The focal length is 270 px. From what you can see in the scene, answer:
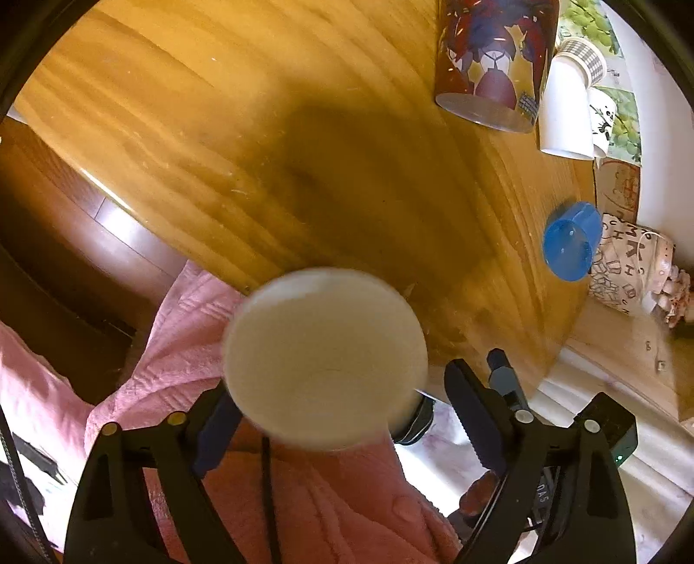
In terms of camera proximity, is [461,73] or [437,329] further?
[437,329]

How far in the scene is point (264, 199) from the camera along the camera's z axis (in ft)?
0.332

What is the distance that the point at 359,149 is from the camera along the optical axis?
11.1 cm

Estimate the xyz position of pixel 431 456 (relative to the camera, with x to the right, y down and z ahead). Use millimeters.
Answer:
(256, 506, 675)

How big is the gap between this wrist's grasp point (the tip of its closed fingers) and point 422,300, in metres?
0.066

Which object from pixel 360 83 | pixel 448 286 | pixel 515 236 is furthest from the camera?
pixel 515 236

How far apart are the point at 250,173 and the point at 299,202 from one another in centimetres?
2.5

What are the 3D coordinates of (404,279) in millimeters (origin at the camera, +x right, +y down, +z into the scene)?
(33, -7, 151)

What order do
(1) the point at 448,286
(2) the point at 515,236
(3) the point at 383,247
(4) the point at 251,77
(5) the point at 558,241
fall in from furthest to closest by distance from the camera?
(5) the point at 558,241 > (2) the point at 515,236 > (1) the point at 448,286 > (3) the point at 383,247 > (4) the point at 251,77

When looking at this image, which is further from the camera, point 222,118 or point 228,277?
point 228,277

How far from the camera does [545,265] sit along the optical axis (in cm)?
25.5

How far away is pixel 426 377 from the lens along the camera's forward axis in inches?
7.99

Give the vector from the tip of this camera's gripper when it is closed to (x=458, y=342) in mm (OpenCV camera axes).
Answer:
(92, 8, 76)

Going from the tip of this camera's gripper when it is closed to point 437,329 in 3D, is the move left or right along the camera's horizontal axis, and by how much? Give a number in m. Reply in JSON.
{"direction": "right", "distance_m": 0.065}

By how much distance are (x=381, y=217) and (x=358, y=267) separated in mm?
28

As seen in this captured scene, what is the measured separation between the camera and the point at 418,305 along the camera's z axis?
0.166 m

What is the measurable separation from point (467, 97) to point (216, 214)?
0.397 ft

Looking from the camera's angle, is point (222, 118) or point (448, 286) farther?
point (448, 286)

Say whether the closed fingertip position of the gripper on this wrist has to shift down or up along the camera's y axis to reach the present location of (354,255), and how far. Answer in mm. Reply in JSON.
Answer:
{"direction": "up", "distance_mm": 52}

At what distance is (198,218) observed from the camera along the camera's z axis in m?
0.091

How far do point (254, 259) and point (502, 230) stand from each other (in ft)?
0.598

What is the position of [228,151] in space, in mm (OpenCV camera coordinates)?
(-46, -54, 86)

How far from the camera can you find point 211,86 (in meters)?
0.071

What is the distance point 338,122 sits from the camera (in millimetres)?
101

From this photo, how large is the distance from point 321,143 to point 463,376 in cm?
11.2

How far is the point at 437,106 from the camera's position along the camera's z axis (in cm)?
11.8

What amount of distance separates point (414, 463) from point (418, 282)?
78.0 cm
